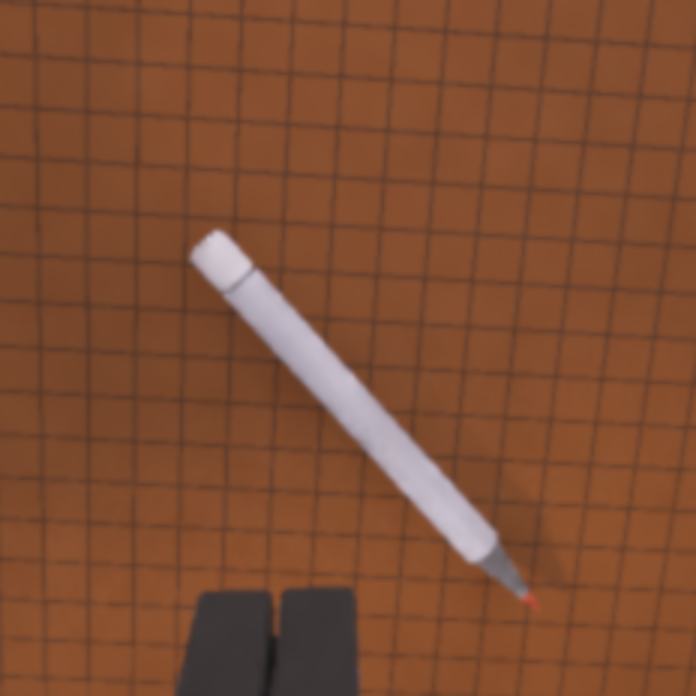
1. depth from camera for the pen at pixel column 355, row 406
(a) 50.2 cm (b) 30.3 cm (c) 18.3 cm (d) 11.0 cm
(c)
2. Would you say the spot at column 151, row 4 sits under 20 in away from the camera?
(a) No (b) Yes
(b)
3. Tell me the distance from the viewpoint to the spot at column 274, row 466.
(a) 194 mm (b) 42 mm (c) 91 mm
(a)
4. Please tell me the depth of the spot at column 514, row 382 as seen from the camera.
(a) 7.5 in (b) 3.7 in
(a)
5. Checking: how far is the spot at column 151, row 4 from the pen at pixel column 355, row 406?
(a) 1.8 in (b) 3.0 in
(b)
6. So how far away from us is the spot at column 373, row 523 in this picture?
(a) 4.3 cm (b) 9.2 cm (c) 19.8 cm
(c)
